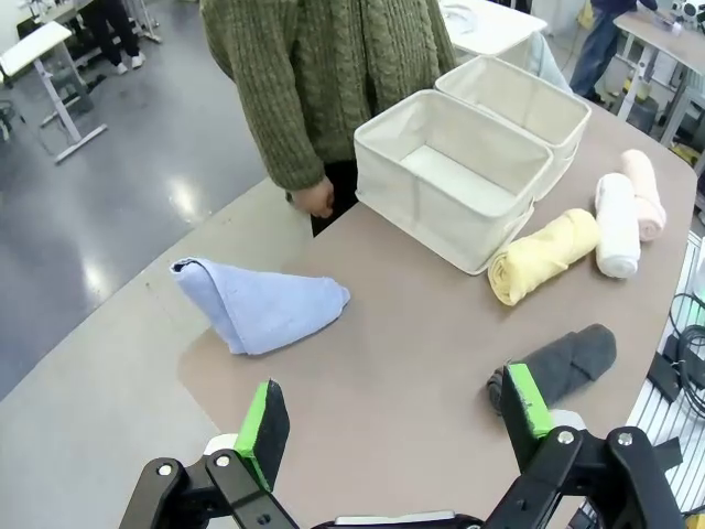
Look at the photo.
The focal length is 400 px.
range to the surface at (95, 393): 137.6 cm
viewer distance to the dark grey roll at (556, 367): 45.6 cm
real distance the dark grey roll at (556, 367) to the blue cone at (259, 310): 39.2 cm
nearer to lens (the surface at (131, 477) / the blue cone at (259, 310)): The blue cone at (259, 310)
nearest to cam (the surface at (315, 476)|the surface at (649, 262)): The surface at (315, 476)
